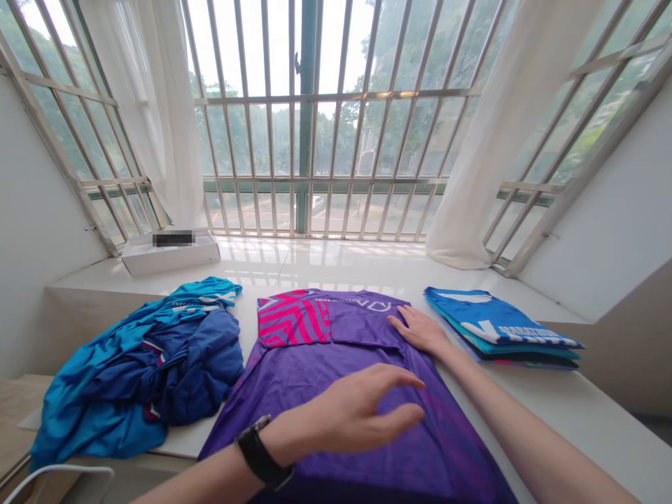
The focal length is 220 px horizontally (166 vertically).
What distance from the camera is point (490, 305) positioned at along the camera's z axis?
1.918ft

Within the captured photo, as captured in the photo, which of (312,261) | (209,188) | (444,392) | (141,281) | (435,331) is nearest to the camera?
(444,392)

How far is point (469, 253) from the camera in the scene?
3.673 ft

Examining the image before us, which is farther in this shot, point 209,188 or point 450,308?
point 209,188

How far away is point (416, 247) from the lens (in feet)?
4.11

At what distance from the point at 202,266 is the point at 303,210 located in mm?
663

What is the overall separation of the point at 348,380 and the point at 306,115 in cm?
121.4

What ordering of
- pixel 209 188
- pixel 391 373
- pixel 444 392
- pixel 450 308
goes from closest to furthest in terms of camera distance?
pixel 391 373 < pixel 444 392 < pixel 450 308 < pixel 209 188

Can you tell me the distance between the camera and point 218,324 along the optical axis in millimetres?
400

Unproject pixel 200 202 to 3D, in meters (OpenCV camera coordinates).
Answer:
(-0.752, -0.366, 1.078)

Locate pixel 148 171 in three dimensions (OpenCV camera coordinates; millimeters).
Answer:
(-982, -563, 969)

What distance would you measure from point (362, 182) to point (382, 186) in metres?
0.11

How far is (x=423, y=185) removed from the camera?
3.911 feet

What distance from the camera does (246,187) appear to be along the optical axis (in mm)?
1090

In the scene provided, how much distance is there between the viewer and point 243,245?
1.31 m

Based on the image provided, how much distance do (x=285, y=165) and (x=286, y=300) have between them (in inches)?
37.77

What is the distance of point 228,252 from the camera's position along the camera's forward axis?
1359 millimetres

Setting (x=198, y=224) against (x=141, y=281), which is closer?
(x=141, y=281)

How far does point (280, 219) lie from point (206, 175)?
47.9 cm

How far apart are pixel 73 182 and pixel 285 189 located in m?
0.88

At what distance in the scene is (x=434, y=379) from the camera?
41.9cm

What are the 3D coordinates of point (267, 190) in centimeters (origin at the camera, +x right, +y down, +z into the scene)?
(-36.7, -43.6, 110.4)

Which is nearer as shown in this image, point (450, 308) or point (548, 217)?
point (450, 308)
